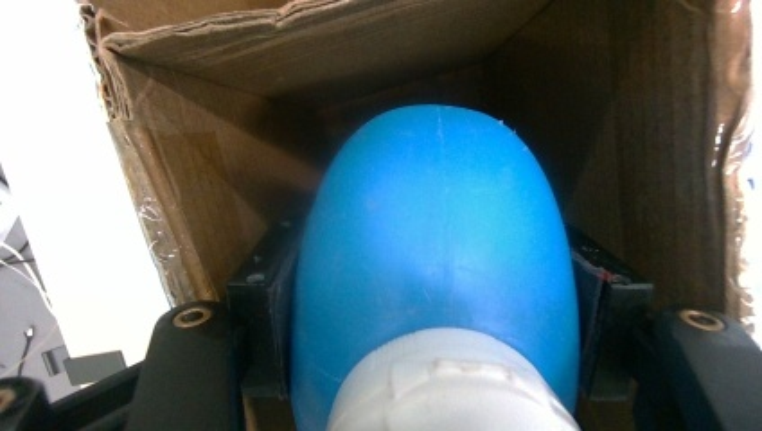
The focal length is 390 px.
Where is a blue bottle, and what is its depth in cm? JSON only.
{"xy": [435, 246], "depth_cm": 7.0}
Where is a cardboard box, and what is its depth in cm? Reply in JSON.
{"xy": [615, 121], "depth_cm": 9.1}
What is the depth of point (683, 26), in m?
0.065
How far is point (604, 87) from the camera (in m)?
0.093
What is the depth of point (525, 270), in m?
0.072
